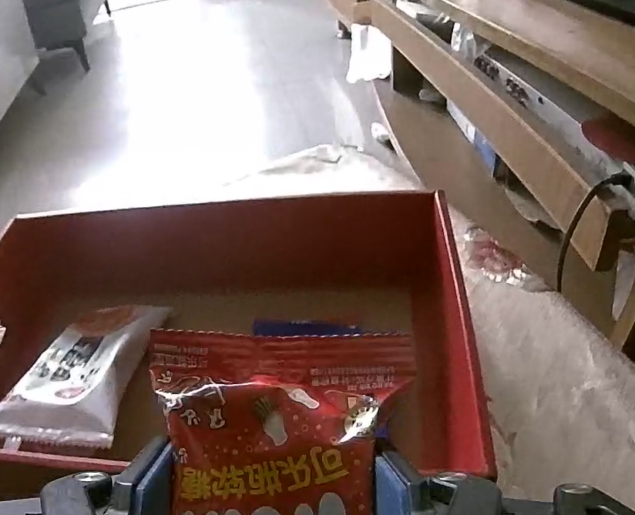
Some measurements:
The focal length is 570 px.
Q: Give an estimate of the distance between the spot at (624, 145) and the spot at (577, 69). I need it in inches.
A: Approx. 2.9 in
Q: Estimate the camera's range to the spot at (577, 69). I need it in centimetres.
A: Approx. 37.4 cm
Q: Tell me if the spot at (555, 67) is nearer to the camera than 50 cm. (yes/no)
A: Yes
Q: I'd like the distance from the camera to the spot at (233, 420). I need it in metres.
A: Approx. 0.123 m
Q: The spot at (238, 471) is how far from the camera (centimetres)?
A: Approx. 11.7 cm
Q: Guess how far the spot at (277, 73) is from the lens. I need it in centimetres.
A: Approx. 146.2 cm
